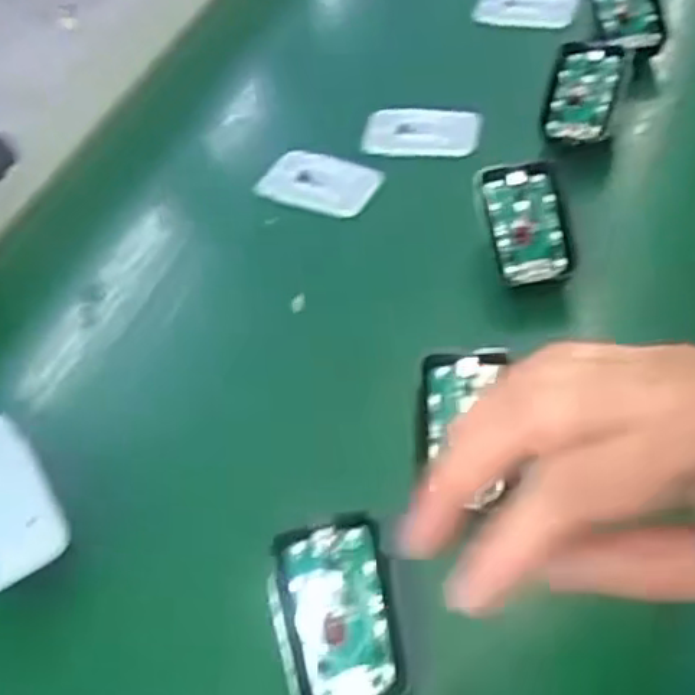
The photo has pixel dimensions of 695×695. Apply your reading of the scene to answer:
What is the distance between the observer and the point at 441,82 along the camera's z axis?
1.105m

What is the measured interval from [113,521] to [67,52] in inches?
14.69

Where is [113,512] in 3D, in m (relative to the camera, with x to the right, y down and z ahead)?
(-0.130, 0.092, 0.482)

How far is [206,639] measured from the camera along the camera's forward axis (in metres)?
0.490

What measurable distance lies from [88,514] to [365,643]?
0.226 metres

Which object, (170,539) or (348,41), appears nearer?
(170,539)

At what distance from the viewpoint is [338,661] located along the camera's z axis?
30.9cm

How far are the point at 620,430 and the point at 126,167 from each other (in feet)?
1.466

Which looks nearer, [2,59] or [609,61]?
[609,61]

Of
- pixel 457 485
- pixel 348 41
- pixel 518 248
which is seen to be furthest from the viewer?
pixel 348 41

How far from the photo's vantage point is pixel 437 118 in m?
0.536

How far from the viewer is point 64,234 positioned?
21.42 inches

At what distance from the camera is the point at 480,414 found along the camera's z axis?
232mm

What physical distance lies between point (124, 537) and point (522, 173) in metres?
0.294

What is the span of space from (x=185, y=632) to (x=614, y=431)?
1.142ft

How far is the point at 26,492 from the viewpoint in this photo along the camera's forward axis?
35.9cm

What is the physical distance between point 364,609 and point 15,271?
0.330 meters

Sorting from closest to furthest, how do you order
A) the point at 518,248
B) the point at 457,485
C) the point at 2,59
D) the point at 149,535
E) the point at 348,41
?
the point at 457,485, the point at 518,248, the point at 149,535, the point at 2,59, the point at 348,41

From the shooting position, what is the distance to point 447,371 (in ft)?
1.207

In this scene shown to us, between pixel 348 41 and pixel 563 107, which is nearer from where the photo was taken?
pixel 563 107

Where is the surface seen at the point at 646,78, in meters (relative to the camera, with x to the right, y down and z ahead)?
(0.196, -0.176, 0.555)

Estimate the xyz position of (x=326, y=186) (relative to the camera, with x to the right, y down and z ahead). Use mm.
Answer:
(-12, -94, 507)

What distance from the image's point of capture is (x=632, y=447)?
8.23 inches
